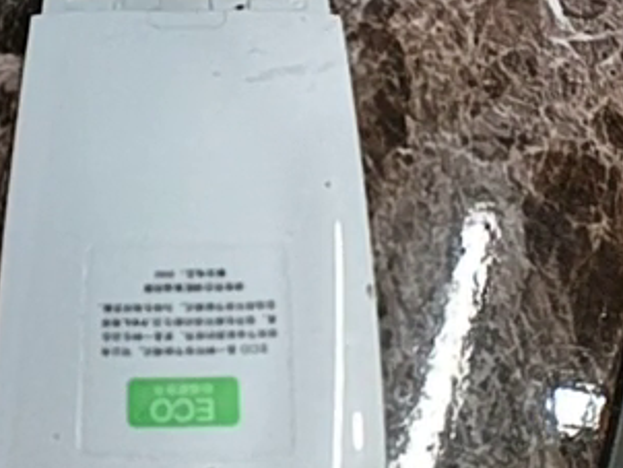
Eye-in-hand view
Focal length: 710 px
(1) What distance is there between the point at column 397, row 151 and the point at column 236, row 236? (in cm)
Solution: Around 4.3 cm, point to point.
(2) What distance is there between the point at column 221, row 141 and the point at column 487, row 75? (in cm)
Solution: Around 6.4 cm, point to point.
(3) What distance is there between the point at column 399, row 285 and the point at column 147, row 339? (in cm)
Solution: Around 4.7 cm, point to point.
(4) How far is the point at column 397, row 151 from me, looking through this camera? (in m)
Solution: Close to 0.131 m.
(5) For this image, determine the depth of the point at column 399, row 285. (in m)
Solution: About 0.122 m from the camera.
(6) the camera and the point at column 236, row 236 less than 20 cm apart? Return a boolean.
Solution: true
